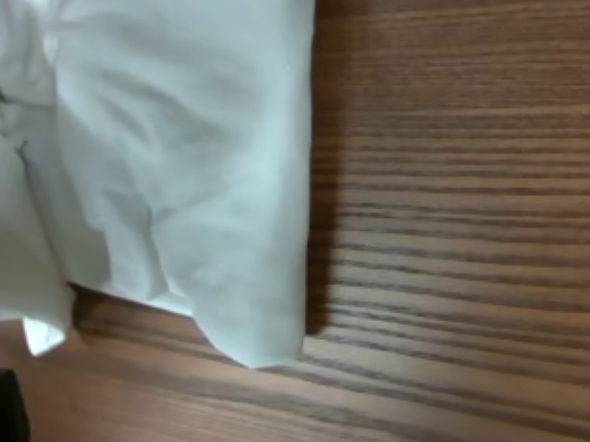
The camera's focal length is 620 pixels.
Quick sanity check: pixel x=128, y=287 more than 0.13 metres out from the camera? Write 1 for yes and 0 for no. 1
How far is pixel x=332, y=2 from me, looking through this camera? Looks like 0.228 metres.
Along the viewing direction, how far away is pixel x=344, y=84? Roughly 0.237 metres from the viewpoint.
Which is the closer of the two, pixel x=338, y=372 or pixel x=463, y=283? Pixel x=463, y=283, I think.
